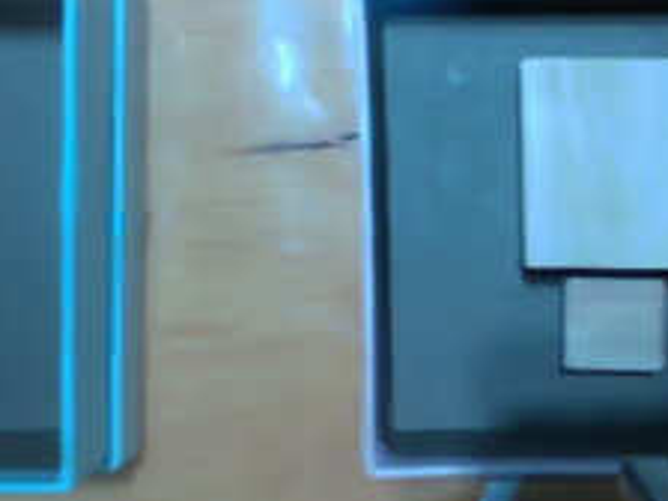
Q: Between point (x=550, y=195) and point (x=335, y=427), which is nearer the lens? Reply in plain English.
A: Point (x=550, y=195) is nearer the lens.
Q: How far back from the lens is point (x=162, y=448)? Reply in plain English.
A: Roughly 462 mm.
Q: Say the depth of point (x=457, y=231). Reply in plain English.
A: 443 mm, roughly.
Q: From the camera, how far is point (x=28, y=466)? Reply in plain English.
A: Somewhere near 404 mm.
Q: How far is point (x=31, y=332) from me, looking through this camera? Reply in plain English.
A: Point (x=31, y=332) sits about 458 mm away.
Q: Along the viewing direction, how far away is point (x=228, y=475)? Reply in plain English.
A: Around 460 mm.
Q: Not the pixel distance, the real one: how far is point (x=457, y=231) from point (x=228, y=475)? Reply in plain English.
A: I get 113 mm.
